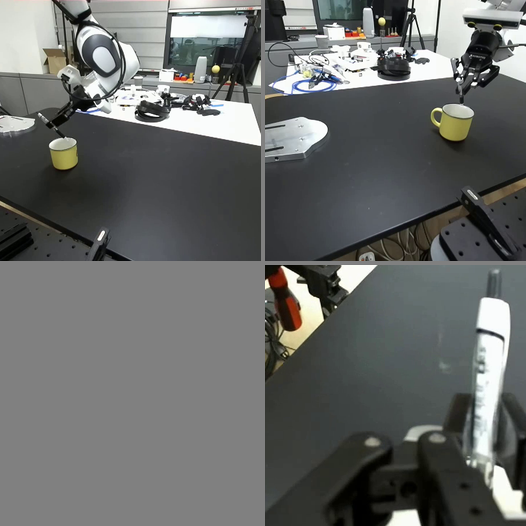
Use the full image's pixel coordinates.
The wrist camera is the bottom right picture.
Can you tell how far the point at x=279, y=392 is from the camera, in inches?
14.1 in
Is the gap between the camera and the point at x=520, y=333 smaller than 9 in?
no
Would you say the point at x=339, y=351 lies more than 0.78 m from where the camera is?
no
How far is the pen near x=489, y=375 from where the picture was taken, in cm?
15.6 cm
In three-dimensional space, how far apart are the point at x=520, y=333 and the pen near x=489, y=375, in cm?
25.0 cm
